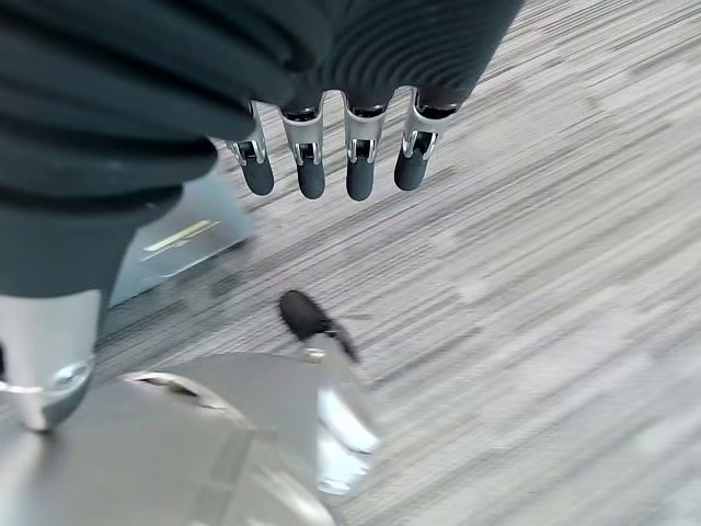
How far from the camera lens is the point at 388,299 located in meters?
0.600

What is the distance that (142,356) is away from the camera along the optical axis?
582 mm

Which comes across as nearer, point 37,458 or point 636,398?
point 37,458

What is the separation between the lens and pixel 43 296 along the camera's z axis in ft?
0.224

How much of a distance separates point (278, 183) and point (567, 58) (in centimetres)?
61.1

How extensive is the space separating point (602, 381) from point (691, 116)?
0.538m

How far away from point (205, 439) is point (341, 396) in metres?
0.158

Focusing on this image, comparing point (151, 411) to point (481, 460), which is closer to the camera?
point (151, 411)

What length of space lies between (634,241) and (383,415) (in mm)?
536

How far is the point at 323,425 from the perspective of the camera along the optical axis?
0.861ft

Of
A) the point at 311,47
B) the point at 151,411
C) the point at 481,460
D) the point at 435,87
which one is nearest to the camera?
the point at 311,47

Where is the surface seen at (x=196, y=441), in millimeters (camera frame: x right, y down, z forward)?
(-50, 60, 127)

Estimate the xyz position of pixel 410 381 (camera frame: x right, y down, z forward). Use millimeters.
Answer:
(127, 173, 580)

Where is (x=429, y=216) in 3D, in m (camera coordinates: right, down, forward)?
(0.173, -0.112, 0.625)

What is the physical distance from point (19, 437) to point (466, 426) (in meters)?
0.589

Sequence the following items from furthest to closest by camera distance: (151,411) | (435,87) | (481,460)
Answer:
(481,460) > (151,411) > (435,87)

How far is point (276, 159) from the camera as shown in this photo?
2.102 ft

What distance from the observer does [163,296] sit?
1.960 ft

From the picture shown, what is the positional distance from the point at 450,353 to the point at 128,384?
53.0 centimetres

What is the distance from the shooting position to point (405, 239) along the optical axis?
2.029 ft

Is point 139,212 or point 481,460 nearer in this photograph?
point 139,212

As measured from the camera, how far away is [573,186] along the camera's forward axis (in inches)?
24.82

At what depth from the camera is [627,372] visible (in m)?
0.578
